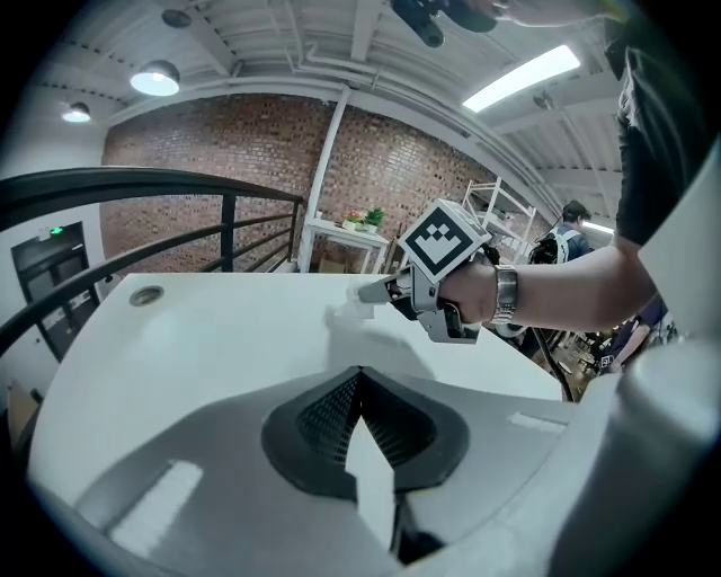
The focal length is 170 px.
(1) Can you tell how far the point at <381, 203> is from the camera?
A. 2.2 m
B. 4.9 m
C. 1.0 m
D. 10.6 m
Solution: A
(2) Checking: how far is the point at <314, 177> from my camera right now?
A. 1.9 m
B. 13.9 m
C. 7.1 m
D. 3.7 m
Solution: A
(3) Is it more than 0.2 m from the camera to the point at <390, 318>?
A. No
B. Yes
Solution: B
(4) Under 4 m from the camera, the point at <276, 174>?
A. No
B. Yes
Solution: B
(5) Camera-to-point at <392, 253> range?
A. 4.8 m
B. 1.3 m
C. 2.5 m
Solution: C
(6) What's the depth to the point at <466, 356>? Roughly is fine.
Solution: 0.3 m.
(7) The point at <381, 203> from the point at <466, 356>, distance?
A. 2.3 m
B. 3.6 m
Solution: A
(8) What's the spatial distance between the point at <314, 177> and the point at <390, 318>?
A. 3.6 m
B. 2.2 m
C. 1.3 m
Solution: B
